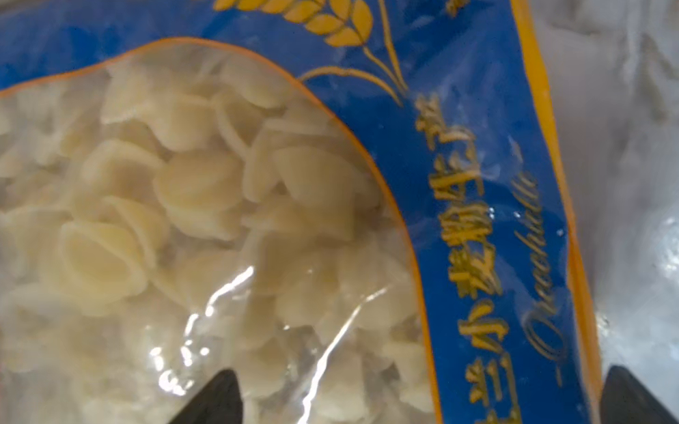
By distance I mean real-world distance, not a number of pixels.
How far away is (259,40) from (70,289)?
0.079 metres

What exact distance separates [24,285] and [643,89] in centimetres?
16.6

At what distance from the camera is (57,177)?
0.126 m

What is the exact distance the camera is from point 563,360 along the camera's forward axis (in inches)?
3.78

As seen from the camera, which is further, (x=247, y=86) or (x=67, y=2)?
(x=67, y=2)

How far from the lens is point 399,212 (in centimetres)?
9.7

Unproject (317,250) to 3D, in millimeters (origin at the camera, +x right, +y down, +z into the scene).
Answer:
(-4, 7, 105)

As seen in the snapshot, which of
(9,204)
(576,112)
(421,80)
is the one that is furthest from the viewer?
(9,204)

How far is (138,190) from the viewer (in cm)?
11.7

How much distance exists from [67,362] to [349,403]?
7.8 cm

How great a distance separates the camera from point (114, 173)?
0.119 m

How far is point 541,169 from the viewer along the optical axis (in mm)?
89

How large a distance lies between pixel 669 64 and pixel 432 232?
0.071 meters

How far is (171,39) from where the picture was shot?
0.105m

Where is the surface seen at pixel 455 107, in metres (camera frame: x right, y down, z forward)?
(0.023, -0.020, 0.088)

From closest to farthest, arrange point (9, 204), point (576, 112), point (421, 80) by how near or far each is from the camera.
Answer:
point (421, 80)
point (576, 112)
point (9, 204)

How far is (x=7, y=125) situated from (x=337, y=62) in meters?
0.090

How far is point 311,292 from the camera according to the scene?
108 mm

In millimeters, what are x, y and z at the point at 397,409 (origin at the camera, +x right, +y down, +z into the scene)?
(14, 40, 109)

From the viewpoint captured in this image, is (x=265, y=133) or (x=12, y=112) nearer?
(x=265, y=133)

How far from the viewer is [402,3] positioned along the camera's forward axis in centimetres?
8.7

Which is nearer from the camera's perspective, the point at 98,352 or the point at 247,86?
the point at 247,86

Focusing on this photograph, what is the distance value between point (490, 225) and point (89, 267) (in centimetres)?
9.9
